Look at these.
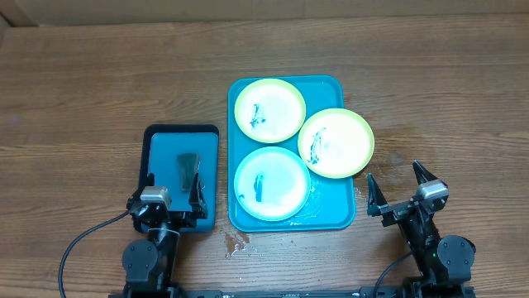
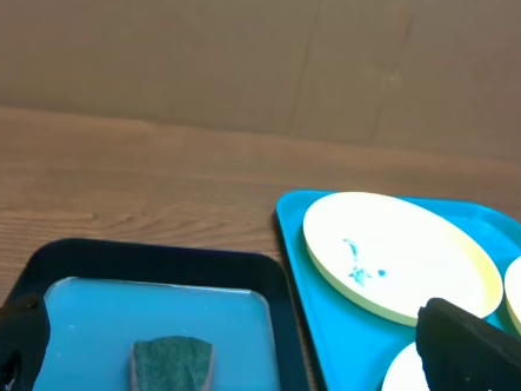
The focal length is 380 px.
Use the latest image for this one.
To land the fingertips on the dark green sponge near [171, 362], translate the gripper 38 mm to the left, 128 mm down and 88 mm forward.
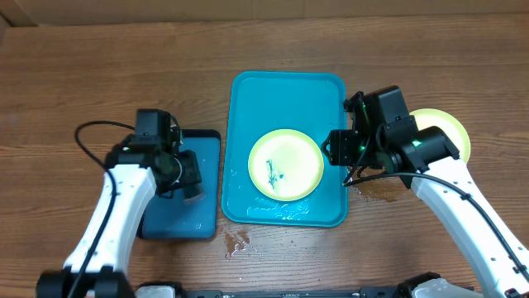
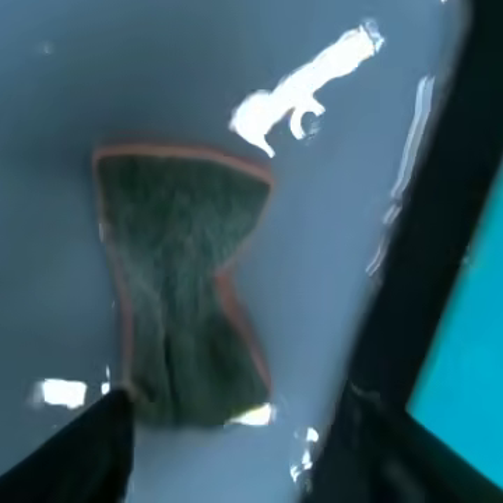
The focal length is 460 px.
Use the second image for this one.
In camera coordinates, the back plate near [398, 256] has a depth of 385 mm.
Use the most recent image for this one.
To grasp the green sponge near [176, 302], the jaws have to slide left.
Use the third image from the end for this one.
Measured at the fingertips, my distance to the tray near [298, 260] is 279 mm.
